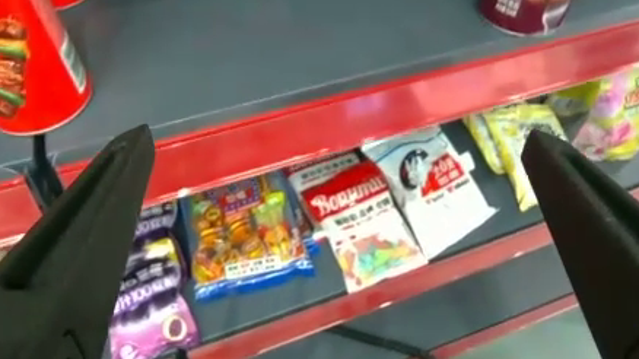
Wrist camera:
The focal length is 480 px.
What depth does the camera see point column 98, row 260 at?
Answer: 9.0 centimeters
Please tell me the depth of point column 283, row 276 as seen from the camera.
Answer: 65.9 centimeters
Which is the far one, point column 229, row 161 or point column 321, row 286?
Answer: point column 321, row 286
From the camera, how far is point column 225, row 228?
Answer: 67.7 centimeters
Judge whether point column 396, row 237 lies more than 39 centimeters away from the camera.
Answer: yep
